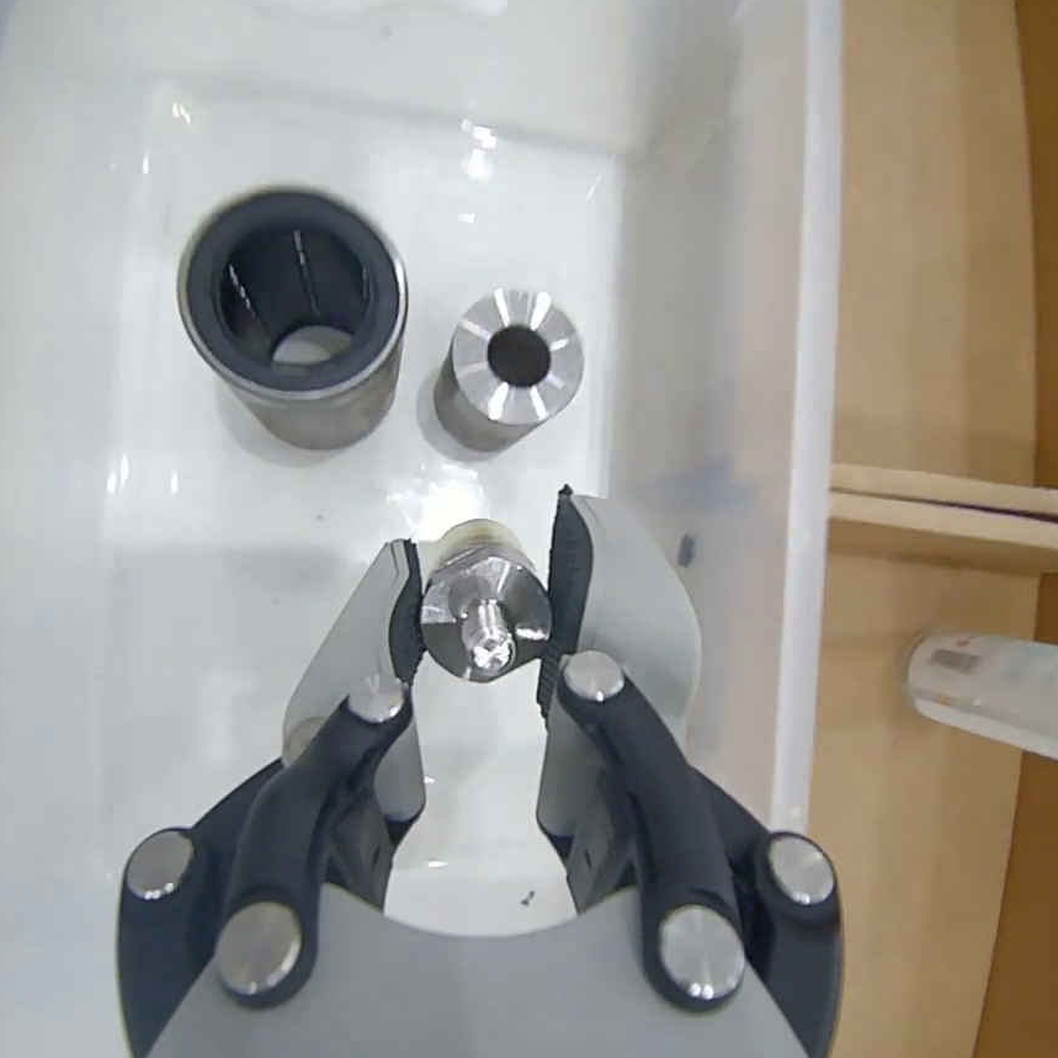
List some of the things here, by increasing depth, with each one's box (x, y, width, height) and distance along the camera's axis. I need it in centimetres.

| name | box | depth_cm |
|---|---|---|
| silver metal cylinder | [435, 288, 149, 163] | 17.1 |
| silver metal cylinder | [179, 188, 229, 262] | 17.4 |

